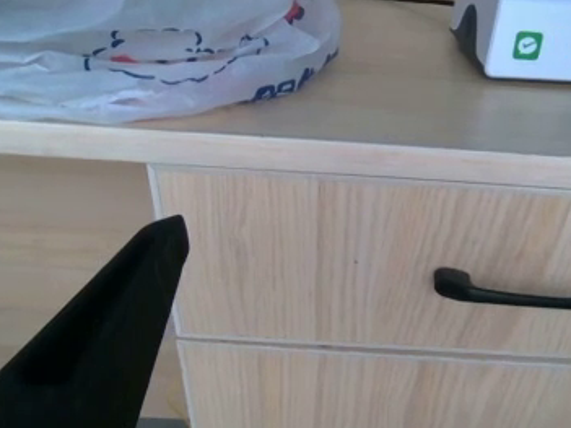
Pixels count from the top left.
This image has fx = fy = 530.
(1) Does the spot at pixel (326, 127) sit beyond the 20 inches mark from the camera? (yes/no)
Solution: No.
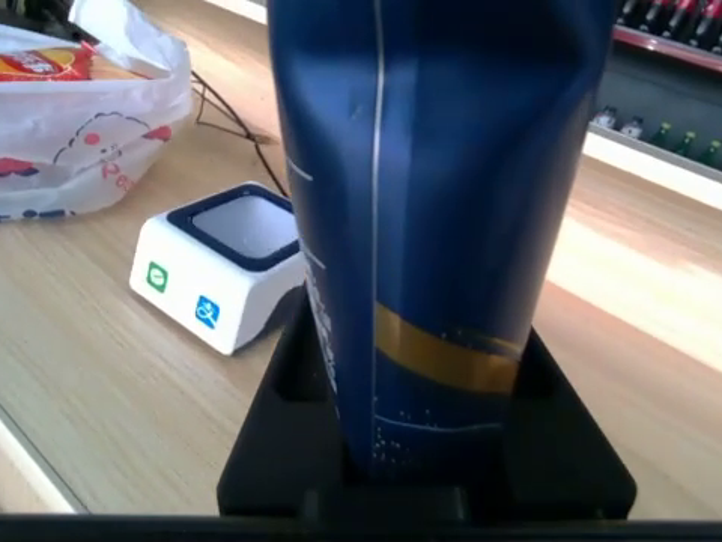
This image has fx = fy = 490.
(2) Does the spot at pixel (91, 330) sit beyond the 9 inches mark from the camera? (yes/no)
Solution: Yes.
